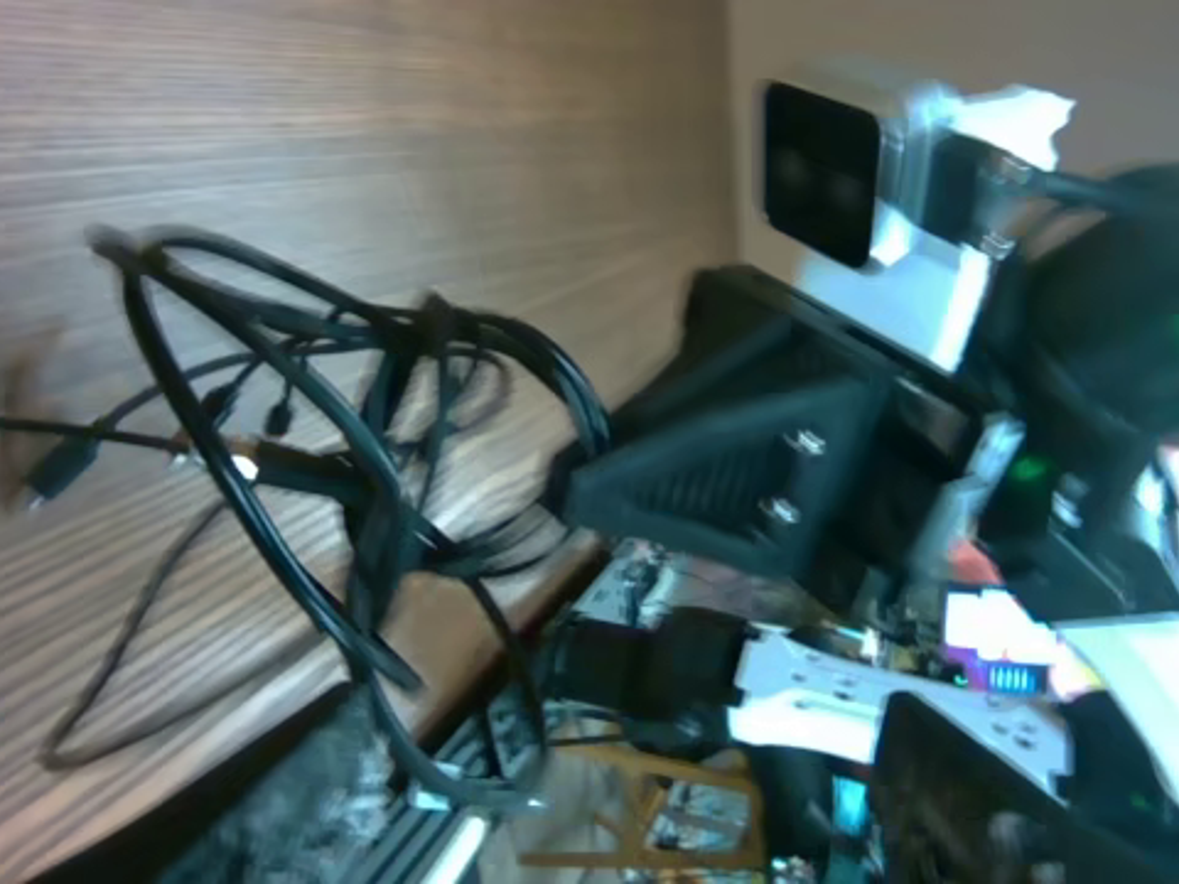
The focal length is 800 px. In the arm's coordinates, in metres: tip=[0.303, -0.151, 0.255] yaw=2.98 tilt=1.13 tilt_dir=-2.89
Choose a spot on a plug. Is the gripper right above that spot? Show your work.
Plug: at (62, 465)
Spot straight below the gripper: left of the picture
Offset right in the picture ≈ 0.079 m
Offset up in the picture ≈ 0.008 m
Picture right, in the arm's axes = (cos(yaw), sin(yaw)) = (cos(2.98), sin(2.98)) = (-0.987, 0.161)
Picture up, in the arm's axes = (-sin(yaw), cos(yaw)) = (-0.161, -0.987)
Move = offset right × picture right + offset up × picture up = 0.079 × (-0.987, 0.161) + 0.008 × (-0.161, -0.987) = (-0.079, 0.005) m
Goal = tip + move = (0.303, -0.151) + (-0.079, 0.005) = (0.224, -0.146) m
Distance to move = √((-0.079)² + 0.005²) = 0.079 m
Lined up (within 0.02 m)? 0.079 ≥ 0.02, so no
